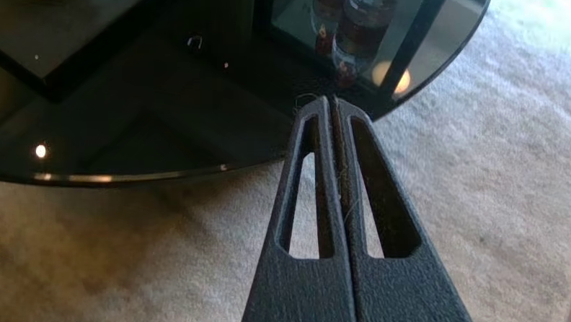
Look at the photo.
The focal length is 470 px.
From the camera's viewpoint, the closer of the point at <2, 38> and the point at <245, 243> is the point at <2, 38>.
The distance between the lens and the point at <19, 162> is 14.1 in.
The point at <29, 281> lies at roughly 28.8 in from the camera.
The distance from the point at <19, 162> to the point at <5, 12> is 6.1 in.
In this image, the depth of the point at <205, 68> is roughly 16.5 in.
